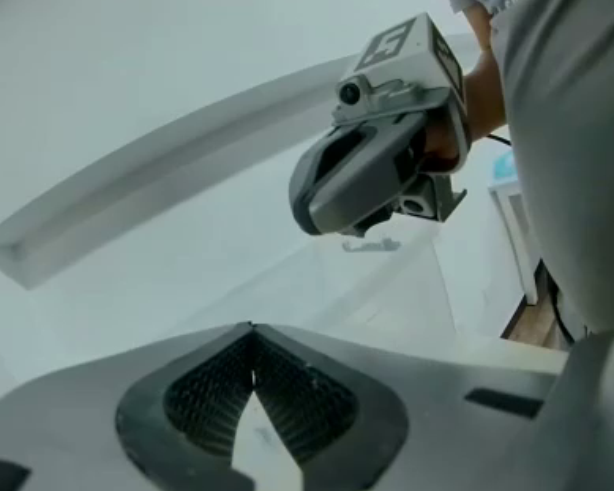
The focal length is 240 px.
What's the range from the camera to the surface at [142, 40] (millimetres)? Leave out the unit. 358
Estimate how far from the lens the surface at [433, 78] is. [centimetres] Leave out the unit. 13.7
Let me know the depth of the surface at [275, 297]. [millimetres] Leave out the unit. 685
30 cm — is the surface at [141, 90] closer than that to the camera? No
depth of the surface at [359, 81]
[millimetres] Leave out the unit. 164
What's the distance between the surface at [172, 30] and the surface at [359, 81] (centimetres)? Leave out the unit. 59.3
